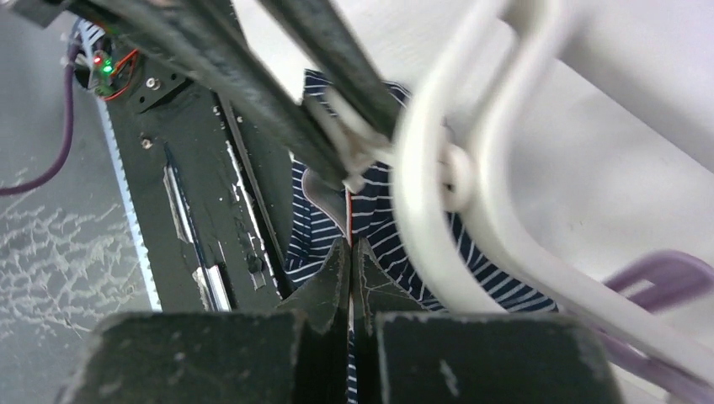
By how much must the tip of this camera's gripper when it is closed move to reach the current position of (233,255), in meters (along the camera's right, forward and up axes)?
(-0.096, 0.142, -0.025)

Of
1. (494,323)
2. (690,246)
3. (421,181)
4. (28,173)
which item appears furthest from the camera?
(28,173)

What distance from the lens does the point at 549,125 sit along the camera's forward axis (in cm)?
22.0

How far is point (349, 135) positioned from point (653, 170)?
21.1 centimetres

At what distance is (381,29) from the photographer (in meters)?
0.26

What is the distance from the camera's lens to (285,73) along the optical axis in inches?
11.38

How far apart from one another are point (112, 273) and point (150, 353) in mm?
370

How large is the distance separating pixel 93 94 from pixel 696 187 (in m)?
0.49

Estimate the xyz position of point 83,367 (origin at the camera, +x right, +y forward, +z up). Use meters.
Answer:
(-0.024, 0.031, -0.014)

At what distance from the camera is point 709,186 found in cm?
19.2

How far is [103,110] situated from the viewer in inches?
13.93

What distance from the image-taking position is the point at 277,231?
0.30 m

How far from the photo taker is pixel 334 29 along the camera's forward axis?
0.06 metres

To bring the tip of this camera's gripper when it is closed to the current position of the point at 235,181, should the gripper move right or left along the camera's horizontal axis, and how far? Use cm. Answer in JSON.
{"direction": "left", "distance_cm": 9.6}

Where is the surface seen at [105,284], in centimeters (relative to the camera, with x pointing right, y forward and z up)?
(-23.3, 33.6, -7.5)

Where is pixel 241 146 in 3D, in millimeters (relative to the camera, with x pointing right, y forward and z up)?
(-98, 311, 49)

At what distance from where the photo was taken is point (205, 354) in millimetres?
32

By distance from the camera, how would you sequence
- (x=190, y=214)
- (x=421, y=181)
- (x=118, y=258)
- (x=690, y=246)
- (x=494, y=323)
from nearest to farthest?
(x=494, y=323), (x=421, y=181), (x=690, y=246), (x=190, y=214), (x=118, y=258)

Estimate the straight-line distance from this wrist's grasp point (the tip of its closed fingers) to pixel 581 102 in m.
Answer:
0.17

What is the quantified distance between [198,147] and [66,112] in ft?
0.50

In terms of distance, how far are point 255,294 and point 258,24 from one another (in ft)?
0.72

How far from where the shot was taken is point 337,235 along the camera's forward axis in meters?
0.26

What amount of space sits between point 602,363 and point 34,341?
1.627 feet

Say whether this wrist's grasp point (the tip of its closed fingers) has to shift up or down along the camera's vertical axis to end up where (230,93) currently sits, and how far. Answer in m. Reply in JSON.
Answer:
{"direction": "up", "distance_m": 0.035}

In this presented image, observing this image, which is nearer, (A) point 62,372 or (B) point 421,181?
(B) point 421,181

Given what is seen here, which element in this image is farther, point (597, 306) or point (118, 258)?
point (118, 258)

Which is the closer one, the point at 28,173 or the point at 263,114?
the point at 263,114
